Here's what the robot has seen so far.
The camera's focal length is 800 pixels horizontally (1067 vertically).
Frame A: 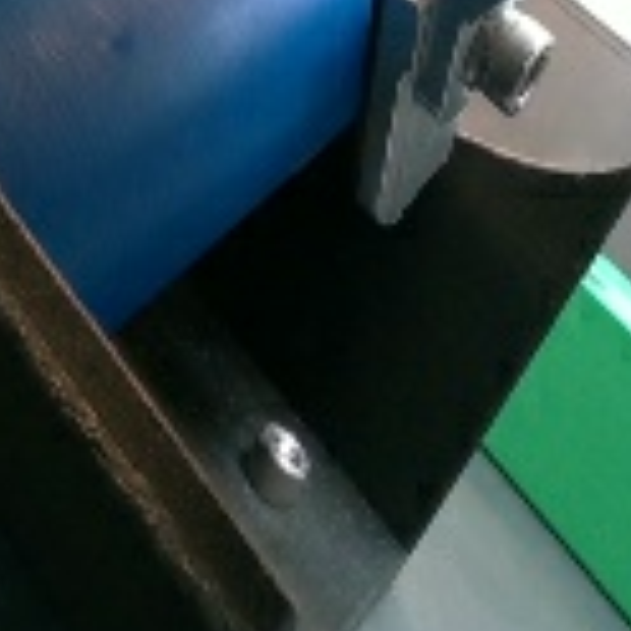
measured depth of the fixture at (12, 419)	0.077m
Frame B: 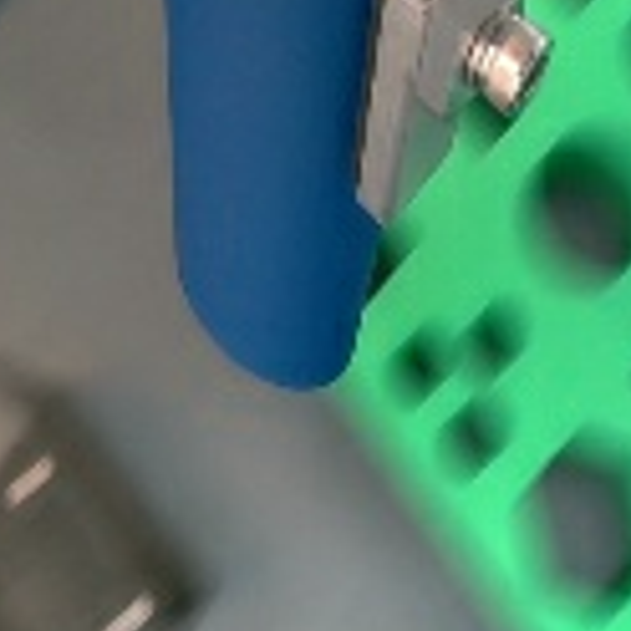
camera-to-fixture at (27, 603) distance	0.404m
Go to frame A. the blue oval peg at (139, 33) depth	0.097m
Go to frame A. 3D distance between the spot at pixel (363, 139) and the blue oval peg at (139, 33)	0.045m
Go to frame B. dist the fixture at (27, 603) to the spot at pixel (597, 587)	0.270m
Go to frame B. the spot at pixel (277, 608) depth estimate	0.398m
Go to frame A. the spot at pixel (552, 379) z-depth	0.248m
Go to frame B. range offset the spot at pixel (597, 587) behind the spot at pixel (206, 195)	0.210m
